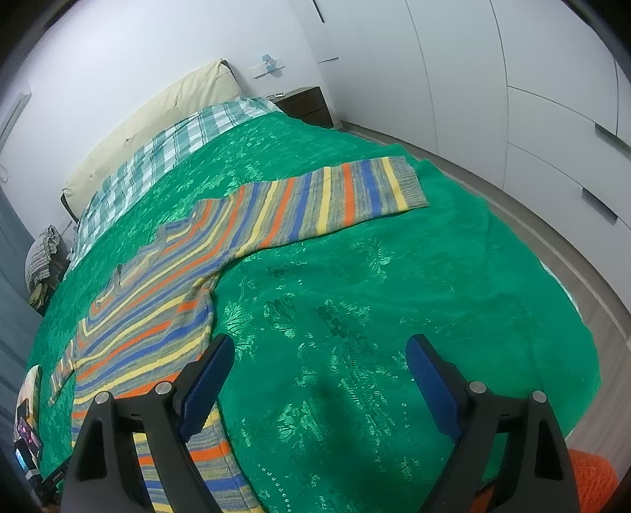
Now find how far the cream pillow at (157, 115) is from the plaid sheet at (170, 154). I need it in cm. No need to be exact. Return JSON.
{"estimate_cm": 43}
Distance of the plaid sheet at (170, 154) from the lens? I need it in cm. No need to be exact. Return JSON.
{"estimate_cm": 95}
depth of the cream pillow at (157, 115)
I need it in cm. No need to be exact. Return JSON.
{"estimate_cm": 100}
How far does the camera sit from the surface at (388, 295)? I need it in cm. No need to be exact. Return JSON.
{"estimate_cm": 17}
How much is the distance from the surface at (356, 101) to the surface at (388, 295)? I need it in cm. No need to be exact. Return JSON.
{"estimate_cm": 157}
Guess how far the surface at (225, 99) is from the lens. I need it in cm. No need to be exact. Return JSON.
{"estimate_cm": 114}
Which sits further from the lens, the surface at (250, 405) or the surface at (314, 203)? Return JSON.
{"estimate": "surface at (314, 203)"}
